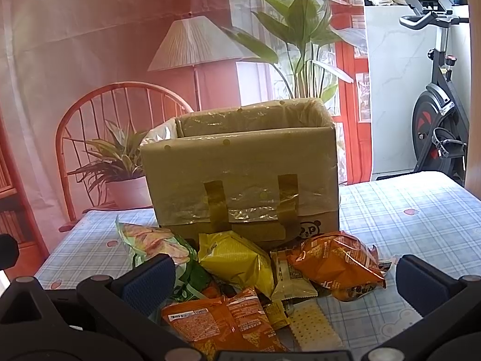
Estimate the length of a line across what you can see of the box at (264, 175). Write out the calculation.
Real size ≈ 29.5 cm
Opposite edges: (150, 192), (337, 165)
Size in pixels = √((337 − 150)² + (192 − 165)²) = 189 px
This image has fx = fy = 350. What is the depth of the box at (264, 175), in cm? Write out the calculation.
Distance from the camera = focal length × real size / size in pixels = 350 × 29.5 / 189 = 54.6 cm
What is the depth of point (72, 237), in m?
0.694
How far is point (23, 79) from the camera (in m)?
0.672
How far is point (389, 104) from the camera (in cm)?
189.2
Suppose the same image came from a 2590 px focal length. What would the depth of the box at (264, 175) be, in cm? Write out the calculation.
Distance from the camera = focal length × real size / size in pixels = 2590 × 29.5 / 189 = 404.3 cm
